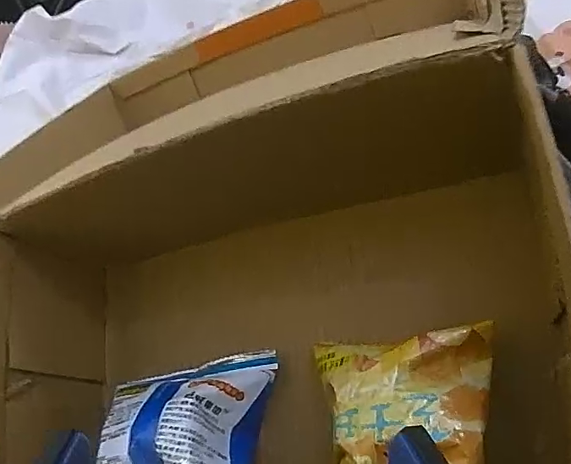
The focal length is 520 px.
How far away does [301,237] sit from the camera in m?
0.28

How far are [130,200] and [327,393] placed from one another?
0.13 metres

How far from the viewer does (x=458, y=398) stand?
0.19 m

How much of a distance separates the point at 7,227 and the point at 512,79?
26.0cm

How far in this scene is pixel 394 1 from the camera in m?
0.32

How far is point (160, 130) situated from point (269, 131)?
0.05 meters

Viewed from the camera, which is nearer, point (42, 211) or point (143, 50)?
point (42, 211)

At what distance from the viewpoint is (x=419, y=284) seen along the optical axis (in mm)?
247

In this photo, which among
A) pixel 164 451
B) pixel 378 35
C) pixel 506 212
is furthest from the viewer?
pixel 378 35

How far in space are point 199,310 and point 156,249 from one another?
4.9 centimetres

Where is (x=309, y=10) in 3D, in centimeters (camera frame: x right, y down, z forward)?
(1.9, -15.3, 33.7)

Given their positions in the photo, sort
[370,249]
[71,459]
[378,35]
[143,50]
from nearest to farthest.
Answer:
[71,459] < [370,249] < [378,35] < [143,50]

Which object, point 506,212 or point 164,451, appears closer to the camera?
point 164,451

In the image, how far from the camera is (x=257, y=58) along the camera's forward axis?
361 millimetres

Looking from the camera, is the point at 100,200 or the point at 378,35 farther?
the point at 378,35

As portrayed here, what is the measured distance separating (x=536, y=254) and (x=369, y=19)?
19.2cm

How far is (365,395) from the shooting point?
0.20m

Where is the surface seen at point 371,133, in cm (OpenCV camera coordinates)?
(3.6, -4.1, 21.1)

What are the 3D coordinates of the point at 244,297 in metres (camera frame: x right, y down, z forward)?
(-0.022, 0.036, 0.287)

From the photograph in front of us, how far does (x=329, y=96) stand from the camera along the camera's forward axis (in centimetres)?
18.6

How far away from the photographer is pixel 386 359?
20.6 centimetres

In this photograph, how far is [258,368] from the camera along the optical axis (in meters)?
0.26

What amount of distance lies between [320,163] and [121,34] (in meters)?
0.49
